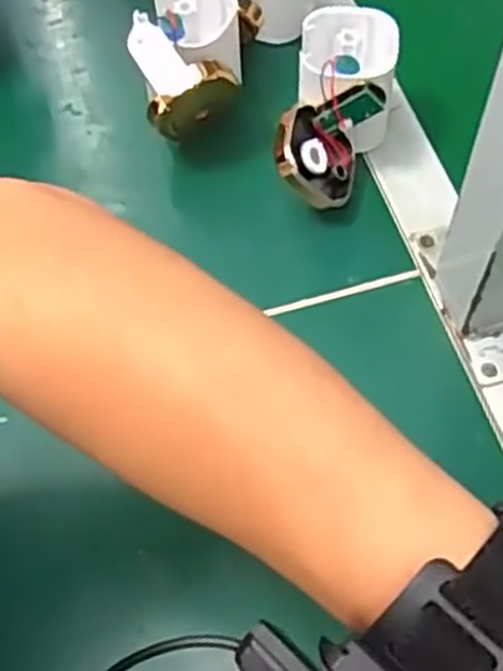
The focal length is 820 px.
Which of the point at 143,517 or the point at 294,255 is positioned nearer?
the point at 143,517

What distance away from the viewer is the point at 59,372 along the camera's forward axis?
9.12 inches

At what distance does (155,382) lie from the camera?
225mm

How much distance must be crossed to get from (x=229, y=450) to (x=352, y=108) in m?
0.280

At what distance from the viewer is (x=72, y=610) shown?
1.284 feet

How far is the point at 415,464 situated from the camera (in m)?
0.228

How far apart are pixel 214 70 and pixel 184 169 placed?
70mm

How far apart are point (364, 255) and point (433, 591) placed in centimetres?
27.3

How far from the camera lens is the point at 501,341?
0.430 meters

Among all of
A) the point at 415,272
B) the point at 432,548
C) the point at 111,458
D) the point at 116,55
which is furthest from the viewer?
the point at 116,55

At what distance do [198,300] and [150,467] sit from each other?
5.1 centimetres

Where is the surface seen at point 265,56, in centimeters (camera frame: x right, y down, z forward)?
(1.0, -18.7, 54.7)

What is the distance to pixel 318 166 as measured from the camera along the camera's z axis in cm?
46.2

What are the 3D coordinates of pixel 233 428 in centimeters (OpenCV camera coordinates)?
(-0.5, 2.5, 22.1)

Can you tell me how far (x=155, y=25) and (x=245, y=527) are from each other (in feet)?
1.082

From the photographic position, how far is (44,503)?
0.393 metres

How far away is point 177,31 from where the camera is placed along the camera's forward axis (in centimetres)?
46.4

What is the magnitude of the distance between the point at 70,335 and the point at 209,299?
0.041 meters

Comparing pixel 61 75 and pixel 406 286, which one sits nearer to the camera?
pixel 406 286

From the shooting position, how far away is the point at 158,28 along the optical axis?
0.462m

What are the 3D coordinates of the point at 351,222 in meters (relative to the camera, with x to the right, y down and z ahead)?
(0.058, -0.065, 0.468)

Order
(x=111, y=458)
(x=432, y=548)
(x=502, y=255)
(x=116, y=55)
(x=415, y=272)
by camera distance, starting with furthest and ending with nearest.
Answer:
(x=116, y=55), (x=415, y=272), (x=502, y=255), (x=111, y=458), (x=432, y=548)

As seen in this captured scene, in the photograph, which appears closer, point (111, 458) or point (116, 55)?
point (111, 458)
